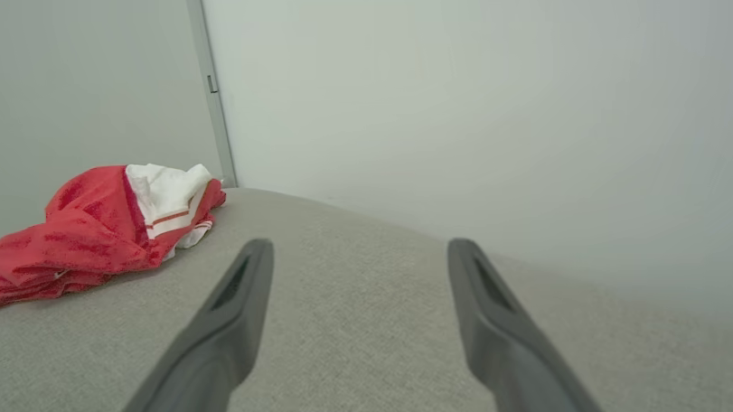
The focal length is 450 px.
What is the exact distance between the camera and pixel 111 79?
765 mm

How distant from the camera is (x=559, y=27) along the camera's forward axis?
19.37 inches

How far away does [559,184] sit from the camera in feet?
1.783

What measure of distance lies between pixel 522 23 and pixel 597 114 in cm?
13.3

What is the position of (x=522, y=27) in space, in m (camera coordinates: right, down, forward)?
(0.178, -0.203, 0.516)

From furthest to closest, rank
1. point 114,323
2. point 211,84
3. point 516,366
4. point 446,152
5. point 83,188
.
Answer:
point 211,84, point 446,152, point 83,188, point 114,323, point 516,366

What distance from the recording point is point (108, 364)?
28.4cm

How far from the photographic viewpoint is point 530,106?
1.761 ft

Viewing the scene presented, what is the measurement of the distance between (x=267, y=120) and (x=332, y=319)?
24.62 inches

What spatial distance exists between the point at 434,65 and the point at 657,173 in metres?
0.296

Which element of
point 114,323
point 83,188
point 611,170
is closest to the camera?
point 114,323

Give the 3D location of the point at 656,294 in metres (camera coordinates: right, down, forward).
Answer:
(0.335, 0.103, 0.508)

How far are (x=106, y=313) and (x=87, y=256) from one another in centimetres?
5.6

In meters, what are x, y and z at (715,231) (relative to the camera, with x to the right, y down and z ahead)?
(0.360, 0.027, 0.455)

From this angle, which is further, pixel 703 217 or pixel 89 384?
pixel 703 217

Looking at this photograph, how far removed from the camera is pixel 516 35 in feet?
1.719

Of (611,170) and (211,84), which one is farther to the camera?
(211,84)

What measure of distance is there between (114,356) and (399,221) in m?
0.501

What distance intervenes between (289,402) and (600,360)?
19.5 cm

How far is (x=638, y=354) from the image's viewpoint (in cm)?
28.3

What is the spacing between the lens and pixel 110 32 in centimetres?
74.8

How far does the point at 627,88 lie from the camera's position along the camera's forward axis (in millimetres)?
468

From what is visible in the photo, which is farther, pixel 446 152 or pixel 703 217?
pixel 446 152
